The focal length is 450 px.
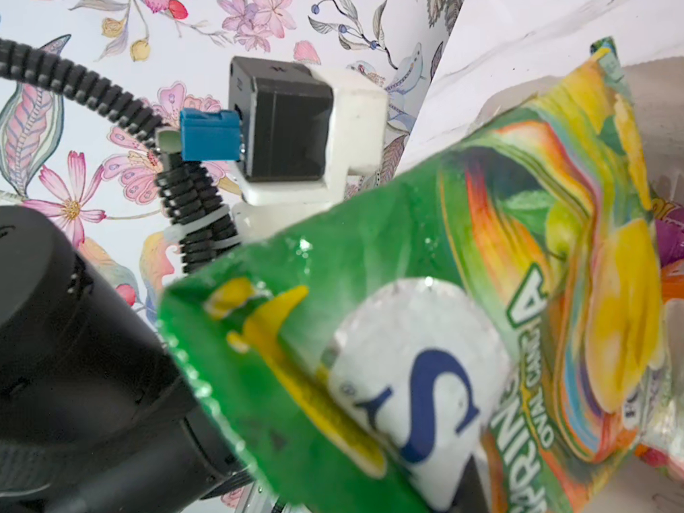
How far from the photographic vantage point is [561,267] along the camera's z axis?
9.4cm

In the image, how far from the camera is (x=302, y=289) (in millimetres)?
68

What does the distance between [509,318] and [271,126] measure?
0.296 ft

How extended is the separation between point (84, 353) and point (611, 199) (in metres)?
0.146

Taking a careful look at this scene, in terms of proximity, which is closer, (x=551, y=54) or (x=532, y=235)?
(x=532, y=235)

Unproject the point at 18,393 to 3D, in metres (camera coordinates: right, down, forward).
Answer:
(-0.075, 0.030, 0.127)

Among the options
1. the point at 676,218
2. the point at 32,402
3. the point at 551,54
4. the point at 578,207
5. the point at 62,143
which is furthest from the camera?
the point at 62,143

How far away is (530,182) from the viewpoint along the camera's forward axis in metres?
0.092

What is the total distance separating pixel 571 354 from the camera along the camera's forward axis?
0.333 feet

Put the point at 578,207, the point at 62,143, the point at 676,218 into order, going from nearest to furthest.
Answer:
the point at 578,207, the point at 676,218, the point at 62,143

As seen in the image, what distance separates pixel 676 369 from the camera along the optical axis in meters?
0.149

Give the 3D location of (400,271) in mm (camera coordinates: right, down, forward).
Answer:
(10, 2, 74)

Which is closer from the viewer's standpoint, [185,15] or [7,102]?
[7,102]

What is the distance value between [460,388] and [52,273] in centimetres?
10.9

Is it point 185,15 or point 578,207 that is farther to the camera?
point 185,15

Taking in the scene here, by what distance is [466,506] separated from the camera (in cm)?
7.5

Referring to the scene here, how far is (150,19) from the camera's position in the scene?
0.552 meters

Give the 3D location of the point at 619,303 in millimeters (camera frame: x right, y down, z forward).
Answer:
(76, 12, 114)

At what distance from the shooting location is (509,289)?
0.083m

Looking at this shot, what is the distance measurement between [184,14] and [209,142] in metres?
0.504

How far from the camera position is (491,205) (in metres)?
0.086

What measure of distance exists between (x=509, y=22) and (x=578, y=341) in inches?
24.10
